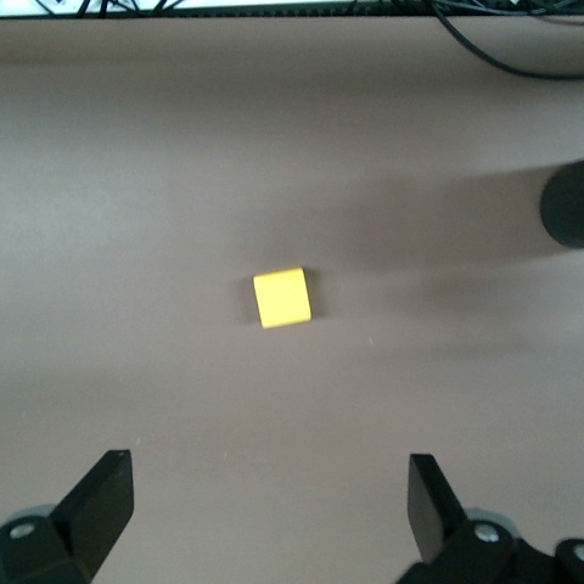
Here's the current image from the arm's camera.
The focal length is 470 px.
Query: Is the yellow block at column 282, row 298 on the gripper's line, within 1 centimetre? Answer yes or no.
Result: no
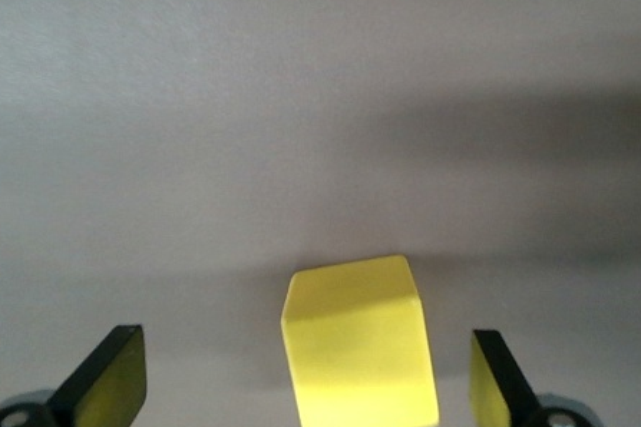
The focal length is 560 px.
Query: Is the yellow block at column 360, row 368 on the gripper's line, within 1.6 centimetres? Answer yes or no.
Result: no
